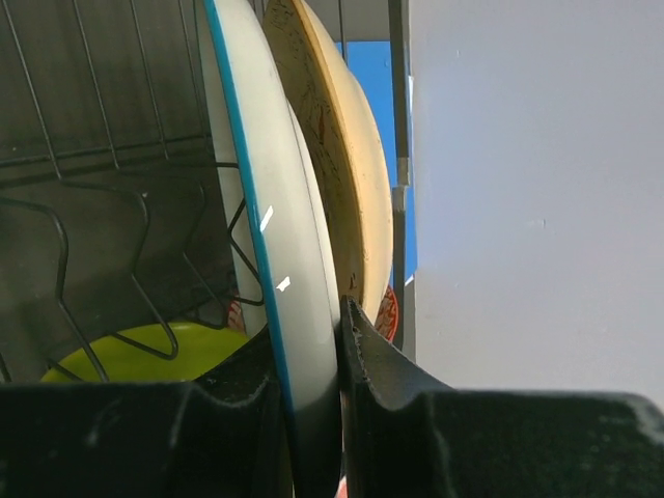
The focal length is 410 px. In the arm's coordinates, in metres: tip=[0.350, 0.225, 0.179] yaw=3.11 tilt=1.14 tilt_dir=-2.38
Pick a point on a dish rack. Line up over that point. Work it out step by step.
Dish rack: at (116, 238)
Spot straight below the gripper: (95, 261)
Offset right in the picture ~ 0.013 m
Offset up in the picture ~ 0.011 m
Picture right, in the arm's axes = (cos(yaw), sin(yaw)) = (cos(3.11), sin(3.11)) = (-1.000, 0.032)
Picture up, in the arm's axes = (-sin(yaw), cos(yaw)) = (-0.032, -1.000)
Move = offset right * picture right + offset up * picture up = 0.013 * (-1.000, 0.032) + 0.011 * (-0.032, -1.000) = (-0.013, -0.011) m
New position = tip + move = (0.350, 0.225) + (-0.013, -0.011) = (0.337, 0.214) m
Length of the move = sqrt((-0.013)**2 + (-0.011)**2) = 0.017 m
Lined up to begin with (within 0.02 m)? 0.017 < 0.02, so yes
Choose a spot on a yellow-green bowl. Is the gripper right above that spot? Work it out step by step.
Yellow-green bowl: at (205, 347)
Spot straight below the gripper: (95, 261)
Offset right in the picture ~ 0.031 m
Offset up in the picture ~ -0.050 m
Picture right, in the arm's axes = (cos(yaw), sin(yaw)) = (cos(3.11), sin(3.11)) = (-1.000, 0.032)
Picture up, in the arm's axes = (-sin(yaw), cos(yaw)) = (-0.032, -1.000)
Move = offset right * picture right + offset up * picture up = 0.031 * (-1.000, 0.032) + (-0.050) * (-0.032, -1.000) = (-0.029, 0.051) m
New position = tip + move = (0.350, 0.225) + (-0.029, 0.051) = (0.321, 0.276) m
Length of the move = sqrt((-0.029)**2 + 0.051**2) = 0.059 m
Lined up (within 0.02 m)? 0.059 >= 0.02, so no
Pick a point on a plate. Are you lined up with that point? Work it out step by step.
Plate: at (294, 272)
Spot straight below the gripper: (95, 261)
Offset right in the picture ~ -0.054 m (as if seen from straight overhead; perspective puts the point's pixel right of the landing spot)
Offset up in the picture ~ 0.026 m (as if seen from straight overhead; perspective puts the point's pixel below the landing spot)
Picture right, in the arm's axes = (cos(yaw), sin(yaw)) = (cos(3.11), sin(3.11)) = (-1.000, 0.032)
Picture up, in the arm's axes = (-sin(yaw), cos(yaw)) = (-0.032, -1.000)
Move = offset right * picture right + offset up * picture up = -0.054 * (-1.000, 0.032) + 0.026 * (-0.032, -1.000) = (0.053, -0.028) m
New position = tip + move = (0.350, 0.225) + (0.053, -0.028) = (0.403, 0.197) m
Length of the move = sqrt(0.053**2 + (-0.028)**2) = 0.060 m
Lined up (within 0.02 m)? 0.060 >= 0.02, so no
